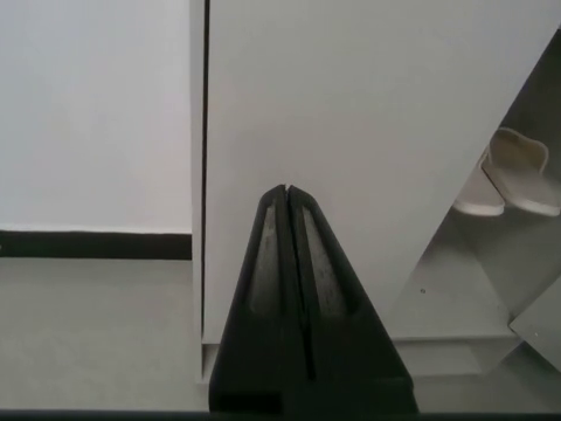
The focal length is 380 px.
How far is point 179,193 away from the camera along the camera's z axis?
2.337 ft

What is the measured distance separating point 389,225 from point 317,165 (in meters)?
0.12

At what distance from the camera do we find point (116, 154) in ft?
2.10

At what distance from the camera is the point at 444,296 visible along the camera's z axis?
0.69 metres

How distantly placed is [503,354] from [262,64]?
0.68m

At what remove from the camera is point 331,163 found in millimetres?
341

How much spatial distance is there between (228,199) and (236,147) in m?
0.06

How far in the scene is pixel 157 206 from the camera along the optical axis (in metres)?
0.73

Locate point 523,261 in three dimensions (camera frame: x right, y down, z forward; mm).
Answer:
(396, 84, 650)

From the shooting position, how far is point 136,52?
1.758 feet

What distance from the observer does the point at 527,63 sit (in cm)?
30.8

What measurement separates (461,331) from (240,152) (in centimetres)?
52.3

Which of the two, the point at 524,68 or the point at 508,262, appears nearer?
the point at 524,68

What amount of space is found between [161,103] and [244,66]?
1.207 feet

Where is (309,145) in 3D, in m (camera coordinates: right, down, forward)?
(0.023, -0.054, 0.324)

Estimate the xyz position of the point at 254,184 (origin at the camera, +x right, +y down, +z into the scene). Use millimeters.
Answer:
(-24, -23, 340)

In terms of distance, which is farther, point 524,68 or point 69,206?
point 69,206

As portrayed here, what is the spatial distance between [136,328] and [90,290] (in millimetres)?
128

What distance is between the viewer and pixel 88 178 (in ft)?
2.19

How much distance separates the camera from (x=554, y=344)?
0.59m
